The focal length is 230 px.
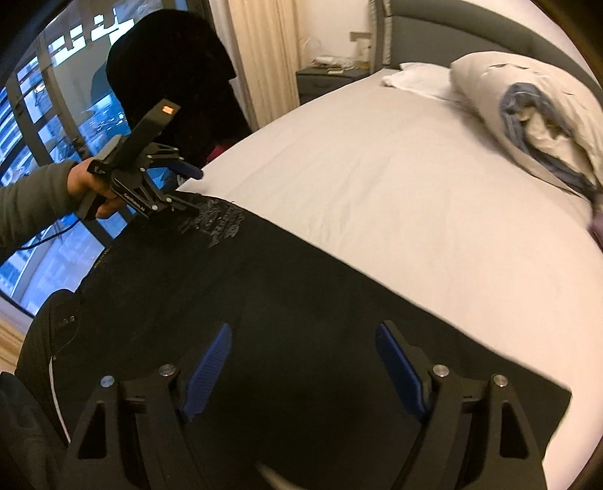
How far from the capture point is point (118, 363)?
0.545ft

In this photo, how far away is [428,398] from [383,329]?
1.77 inches

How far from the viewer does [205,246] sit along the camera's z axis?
0.231m

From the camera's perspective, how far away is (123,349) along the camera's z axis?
0.174 metres

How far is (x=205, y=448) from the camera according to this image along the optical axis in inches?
4.80

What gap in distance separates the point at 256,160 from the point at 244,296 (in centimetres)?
21.2

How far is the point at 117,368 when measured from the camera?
0.163 metres

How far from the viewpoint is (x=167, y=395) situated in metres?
0.061

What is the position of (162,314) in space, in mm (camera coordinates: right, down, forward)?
(-135, 52, 193)

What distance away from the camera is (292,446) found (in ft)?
0.404

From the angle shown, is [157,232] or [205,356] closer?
[205,356]

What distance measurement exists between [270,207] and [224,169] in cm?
12.6

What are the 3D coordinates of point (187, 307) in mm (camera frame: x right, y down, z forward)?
(-106, 43, 195)

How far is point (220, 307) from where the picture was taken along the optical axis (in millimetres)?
192

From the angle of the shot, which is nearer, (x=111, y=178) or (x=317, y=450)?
(x=317, y=450)

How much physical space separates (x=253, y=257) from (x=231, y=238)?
0.125ft

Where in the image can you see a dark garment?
(177, 74)
